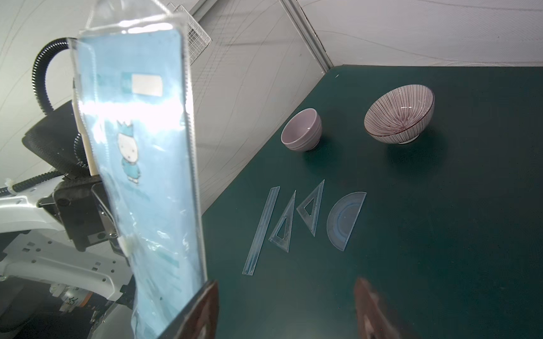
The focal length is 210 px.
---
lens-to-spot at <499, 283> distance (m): 0.21
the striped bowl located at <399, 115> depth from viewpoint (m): 0.39
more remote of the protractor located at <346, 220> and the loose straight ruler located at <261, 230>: loose straight ruler
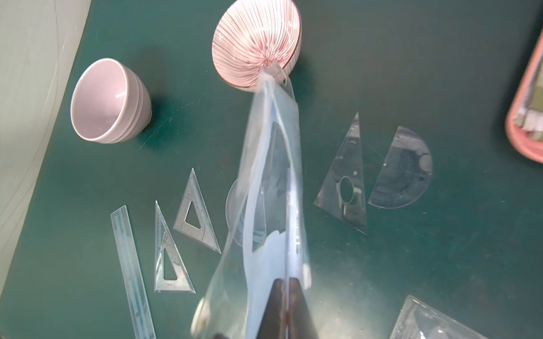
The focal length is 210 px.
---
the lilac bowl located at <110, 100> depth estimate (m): 0.36
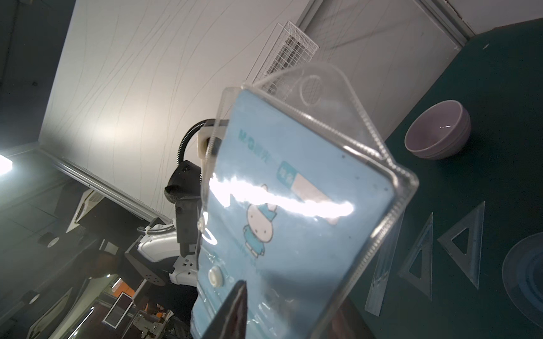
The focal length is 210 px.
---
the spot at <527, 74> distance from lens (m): 0.35
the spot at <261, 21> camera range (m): 0.59
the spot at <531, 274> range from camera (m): 0.22
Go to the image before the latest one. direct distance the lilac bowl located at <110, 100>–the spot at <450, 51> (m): 0.48
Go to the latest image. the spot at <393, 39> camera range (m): 0.57
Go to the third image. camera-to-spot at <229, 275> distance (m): 0.12
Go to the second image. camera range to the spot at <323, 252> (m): 0.25
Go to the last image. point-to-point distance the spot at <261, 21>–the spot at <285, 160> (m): 0.62
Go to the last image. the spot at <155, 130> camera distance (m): 0.72
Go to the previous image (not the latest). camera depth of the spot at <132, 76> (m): 0.31
